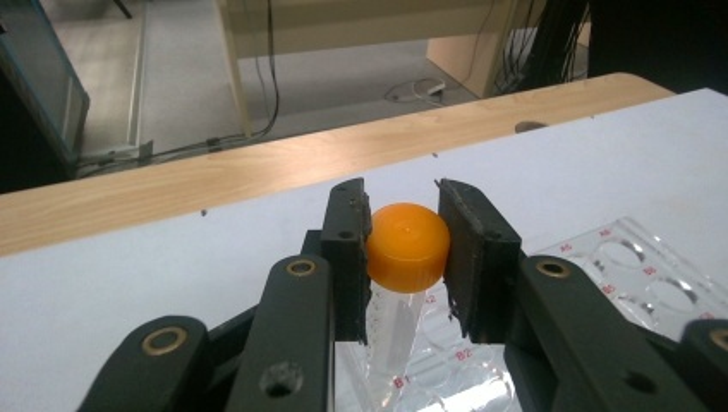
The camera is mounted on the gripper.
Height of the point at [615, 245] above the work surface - 7 cm
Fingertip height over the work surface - 11 cm
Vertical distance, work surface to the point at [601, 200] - 0 cm
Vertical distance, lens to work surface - 20 cm
